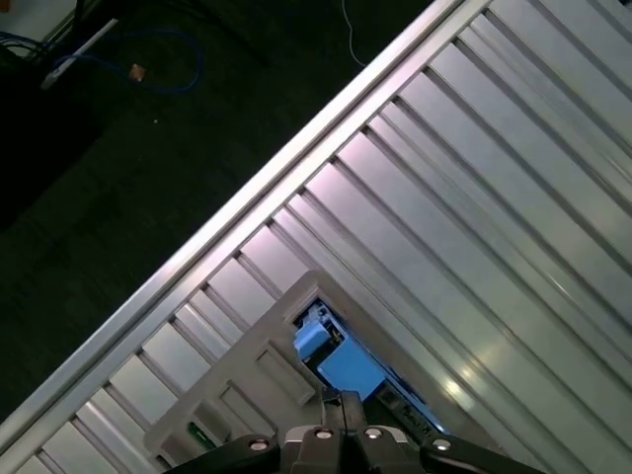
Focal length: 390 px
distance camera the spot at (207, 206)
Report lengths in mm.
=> 1155 mm.
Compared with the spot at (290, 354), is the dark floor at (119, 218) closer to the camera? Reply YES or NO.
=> NO.
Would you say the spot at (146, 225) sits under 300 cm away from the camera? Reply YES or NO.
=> YES.
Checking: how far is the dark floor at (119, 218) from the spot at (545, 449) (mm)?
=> 1152 mm.
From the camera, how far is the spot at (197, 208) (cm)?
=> 115.4 cm.
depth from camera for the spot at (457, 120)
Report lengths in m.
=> 0.351 m.
